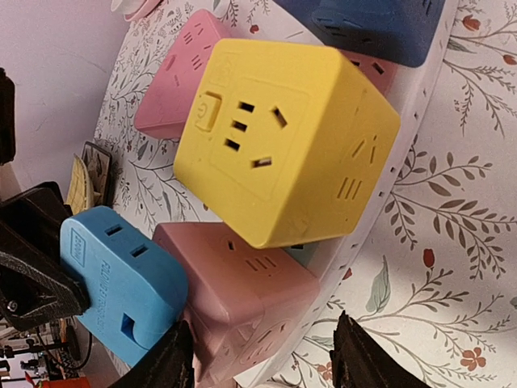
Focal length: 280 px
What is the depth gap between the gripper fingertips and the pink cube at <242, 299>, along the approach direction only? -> Approx. 0.5 cm
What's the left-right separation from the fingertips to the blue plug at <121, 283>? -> Left: 4.8 cm
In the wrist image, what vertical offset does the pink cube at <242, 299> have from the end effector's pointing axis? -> Up: 1.4 cm
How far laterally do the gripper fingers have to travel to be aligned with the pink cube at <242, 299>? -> Left: 0.7 cm
